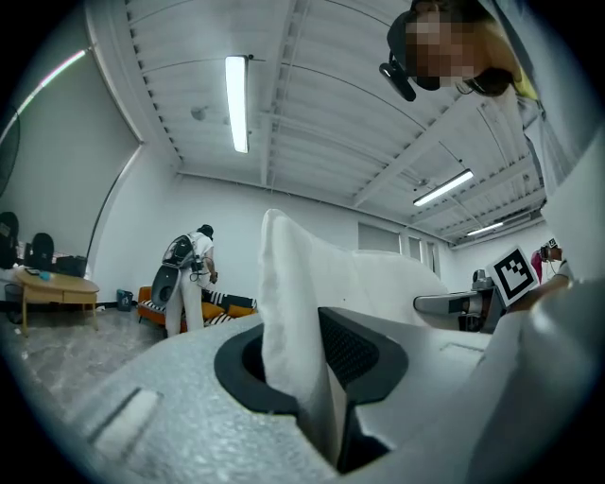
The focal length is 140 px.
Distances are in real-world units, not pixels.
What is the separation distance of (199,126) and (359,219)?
3513mm

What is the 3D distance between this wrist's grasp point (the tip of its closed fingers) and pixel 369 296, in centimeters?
10.3

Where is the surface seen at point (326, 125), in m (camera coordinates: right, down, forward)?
(0.295, -1.454, 1.532)

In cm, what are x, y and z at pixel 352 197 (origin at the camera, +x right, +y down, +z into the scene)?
(105.7, -91.2, 295.5)

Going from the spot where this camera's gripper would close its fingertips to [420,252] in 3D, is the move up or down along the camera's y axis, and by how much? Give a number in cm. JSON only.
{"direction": "down", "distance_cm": 37.4}

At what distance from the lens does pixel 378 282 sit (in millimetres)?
180

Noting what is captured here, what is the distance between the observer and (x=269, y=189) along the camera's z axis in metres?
2.778

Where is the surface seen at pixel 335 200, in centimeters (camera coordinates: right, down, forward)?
(66.2, -79.9, 290.2)

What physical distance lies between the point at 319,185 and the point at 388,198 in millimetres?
1557

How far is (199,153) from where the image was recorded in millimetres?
2070

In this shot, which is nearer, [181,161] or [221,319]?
[221,319]

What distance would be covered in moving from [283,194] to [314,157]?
1.016 meters

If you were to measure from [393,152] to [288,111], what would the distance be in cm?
155.7

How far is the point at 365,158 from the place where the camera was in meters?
1.926

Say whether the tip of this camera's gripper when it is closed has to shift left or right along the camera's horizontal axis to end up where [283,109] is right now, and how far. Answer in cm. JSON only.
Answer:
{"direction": "left", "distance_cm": 25.4}

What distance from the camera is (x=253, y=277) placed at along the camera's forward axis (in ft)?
7.506

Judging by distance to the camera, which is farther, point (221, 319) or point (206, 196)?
point (206, 196)

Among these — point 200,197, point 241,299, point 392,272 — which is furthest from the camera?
point 200,197

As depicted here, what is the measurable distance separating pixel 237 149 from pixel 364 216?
2.893 m

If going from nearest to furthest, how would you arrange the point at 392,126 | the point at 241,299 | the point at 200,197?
1. the point at 392,126
2. the point at 241,299
3. the point at 200,197

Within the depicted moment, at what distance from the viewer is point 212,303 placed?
1899 millimetres

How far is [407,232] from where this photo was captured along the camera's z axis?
11.639 ft

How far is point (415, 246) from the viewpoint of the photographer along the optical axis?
364.9 cm

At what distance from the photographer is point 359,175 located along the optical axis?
2.303m

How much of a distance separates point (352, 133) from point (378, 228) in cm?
243.0

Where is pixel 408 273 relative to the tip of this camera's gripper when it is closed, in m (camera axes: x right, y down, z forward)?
(0.147, -0.002, 0.070)

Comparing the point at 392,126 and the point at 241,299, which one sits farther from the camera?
the point at 241,299
